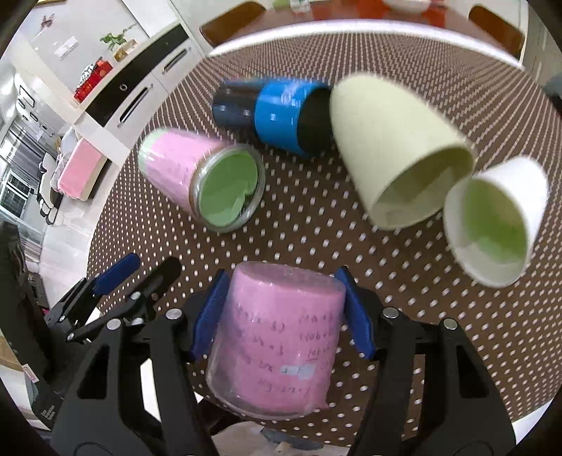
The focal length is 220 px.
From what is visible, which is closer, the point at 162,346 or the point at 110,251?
the point at 162,346

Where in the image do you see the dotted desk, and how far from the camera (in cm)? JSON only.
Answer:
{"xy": [316, 231], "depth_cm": 16.4}

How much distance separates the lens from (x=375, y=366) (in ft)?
0.35

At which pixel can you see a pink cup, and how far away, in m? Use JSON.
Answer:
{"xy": [277, 340], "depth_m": 0.072}

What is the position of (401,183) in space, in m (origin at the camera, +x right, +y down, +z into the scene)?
(0.090, -0.024, 0.145)

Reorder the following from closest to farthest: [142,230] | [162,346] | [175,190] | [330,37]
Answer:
[162,346], [175,190], [142,230], [330,37]

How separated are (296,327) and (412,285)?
98mm

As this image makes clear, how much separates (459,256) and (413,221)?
4.7 centimetres

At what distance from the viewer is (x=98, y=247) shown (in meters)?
0.25

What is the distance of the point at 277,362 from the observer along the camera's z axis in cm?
6.9

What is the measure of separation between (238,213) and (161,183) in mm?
75

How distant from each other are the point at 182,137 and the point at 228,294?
14.0 cm

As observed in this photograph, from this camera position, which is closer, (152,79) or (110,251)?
(110,251)

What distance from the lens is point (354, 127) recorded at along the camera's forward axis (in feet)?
0.39

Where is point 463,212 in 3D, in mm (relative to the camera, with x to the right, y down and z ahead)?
(131, -3, 116)

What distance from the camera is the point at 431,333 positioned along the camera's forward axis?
0.208 ft

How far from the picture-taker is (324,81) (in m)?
0.24

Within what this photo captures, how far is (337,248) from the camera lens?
15.2 centimetres

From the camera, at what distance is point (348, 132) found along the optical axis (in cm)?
12.3
